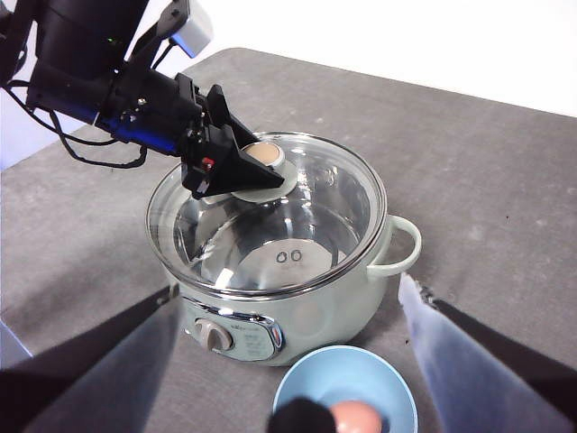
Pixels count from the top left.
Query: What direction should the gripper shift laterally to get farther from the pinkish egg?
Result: Left.
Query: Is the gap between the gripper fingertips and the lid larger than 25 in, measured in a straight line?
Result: Nope.
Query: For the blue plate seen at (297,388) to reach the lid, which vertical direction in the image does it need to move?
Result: Up.
